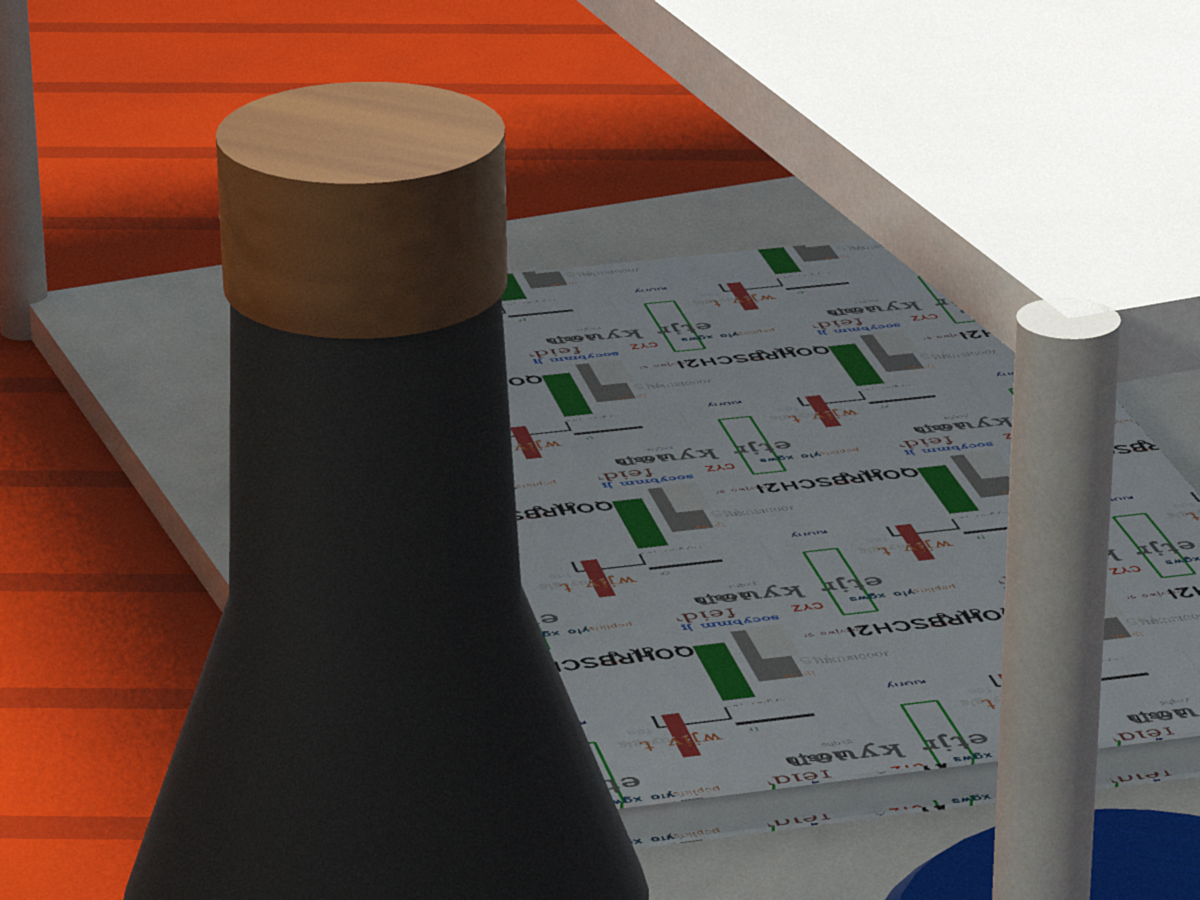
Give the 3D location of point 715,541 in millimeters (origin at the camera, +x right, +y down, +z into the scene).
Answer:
(23, 18, 810)

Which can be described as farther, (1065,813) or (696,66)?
(696,66)

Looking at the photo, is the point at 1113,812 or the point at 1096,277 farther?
the point at 1113,812

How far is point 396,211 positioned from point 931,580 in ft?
1.307

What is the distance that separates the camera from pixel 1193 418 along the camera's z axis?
2.904 ft

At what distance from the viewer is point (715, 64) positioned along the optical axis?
0.530m

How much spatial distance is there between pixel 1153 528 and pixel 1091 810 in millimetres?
349

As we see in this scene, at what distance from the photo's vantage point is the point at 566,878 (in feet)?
1.444

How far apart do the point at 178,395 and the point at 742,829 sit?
0.744 ft

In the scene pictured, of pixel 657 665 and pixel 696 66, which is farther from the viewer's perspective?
pixel 657 665

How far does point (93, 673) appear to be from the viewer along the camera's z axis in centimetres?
80.2

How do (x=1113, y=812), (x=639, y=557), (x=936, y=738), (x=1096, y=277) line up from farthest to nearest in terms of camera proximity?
1. (x=639, y=557)
2. (x=936, y=738)
3. (x=1113, y=812)
4. (x=1096, y=277)

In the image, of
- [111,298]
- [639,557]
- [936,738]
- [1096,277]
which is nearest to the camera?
[1096,277]

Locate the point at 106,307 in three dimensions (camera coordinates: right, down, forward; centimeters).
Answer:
(-11.5, -3.3, 94.5)

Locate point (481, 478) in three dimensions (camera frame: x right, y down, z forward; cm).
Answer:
(-1.3, 0.3, 42.6)

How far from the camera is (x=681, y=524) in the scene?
81.7 cm

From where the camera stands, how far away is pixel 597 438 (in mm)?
854

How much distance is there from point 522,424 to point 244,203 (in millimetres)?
449

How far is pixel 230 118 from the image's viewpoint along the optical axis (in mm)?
423

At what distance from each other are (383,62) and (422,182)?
2.381 ft

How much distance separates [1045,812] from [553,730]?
6.3 cm

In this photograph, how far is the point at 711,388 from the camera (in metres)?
0.878

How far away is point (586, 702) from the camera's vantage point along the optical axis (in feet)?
2.458
